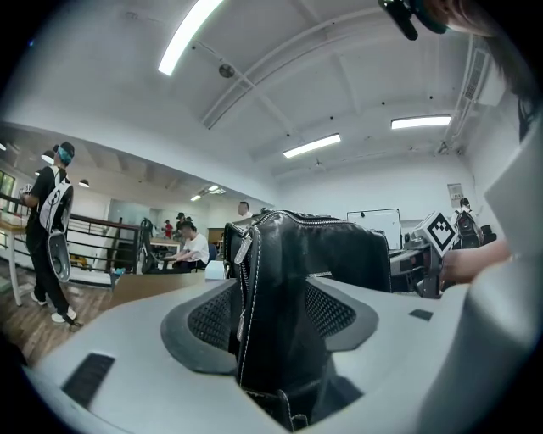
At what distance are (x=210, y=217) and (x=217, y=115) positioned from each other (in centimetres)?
513.9

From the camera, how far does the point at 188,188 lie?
5.53 meters

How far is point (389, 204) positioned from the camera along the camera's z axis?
2.43 metres

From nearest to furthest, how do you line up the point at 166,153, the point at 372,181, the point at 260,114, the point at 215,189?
1. the point at 166,153
2. the point at 260,114
3. the point at 372,181
4. the point at 215,189

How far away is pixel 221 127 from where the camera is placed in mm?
2541

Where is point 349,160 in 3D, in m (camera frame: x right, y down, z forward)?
(2.050, -1.486, 2.987)

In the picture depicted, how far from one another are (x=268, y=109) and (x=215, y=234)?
581.6cm

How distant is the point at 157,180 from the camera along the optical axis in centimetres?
456.9

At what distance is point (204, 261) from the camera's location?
1.97 meters

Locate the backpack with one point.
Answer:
[297,280]

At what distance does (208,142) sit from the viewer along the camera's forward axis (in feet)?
8.41

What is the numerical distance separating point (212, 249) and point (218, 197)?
414.4 cm

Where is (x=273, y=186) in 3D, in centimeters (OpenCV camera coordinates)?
(3.5, -100.4, 435.4)

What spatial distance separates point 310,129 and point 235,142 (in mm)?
1978

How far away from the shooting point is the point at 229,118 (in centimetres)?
228.3

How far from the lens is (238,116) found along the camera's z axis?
91.73 inches

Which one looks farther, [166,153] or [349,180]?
[349,180]

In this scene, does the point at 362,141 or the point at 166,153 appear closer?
the point at 166,153
